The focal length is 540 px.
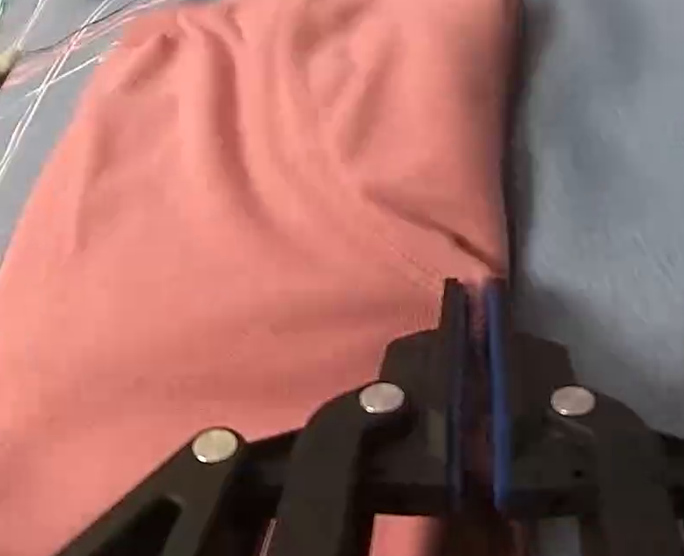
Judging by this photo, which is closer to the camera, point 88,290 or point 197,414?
point 197,414

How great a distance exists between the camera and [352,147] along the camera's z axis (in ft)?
0.471

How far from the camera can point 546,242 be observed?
12.4cm

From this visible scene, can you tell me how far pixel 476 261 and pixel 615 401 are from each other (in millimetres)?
52

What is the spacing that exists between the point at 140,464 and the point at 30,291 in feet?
0.311

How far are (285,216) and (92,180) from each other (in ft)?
0.332

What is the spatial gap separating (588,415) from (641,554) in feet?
0.090

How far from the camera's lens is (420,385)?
8.9 centimetres

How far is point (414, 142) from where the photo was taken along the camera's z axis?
0.443ft

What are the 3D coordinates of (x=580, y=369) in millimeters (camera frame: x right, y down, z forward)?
(50, 22, 108)

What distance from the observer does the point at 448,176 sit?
0.419ft

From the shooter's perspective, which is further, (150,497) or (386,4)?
(386,4)

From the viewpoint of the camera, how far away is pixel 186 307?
0.145 meters

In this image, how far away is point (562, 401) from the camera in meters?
0.078

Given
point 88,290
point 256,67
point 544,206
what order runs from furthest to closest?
point 256,67 → point 88,290 → point 544,206

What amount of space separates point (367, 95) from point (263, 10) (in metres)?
0.107

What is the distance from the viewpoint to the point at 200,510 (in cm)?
6.6

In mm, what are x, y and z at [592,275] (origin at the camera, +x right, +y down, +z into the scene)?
(57, 1, 114)

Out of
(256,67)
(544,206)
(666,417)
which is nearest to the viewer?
(666,417)

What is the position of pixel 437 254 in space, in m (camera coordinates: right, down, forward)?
(0.022, -0.005, 0.123)

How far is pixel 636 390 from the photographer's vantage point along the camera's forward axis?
0.327 ft

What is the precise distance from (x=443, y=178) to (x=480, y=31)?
5.6 cm

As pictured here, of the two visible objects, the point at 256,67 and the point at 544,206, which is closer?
the point at 544,206
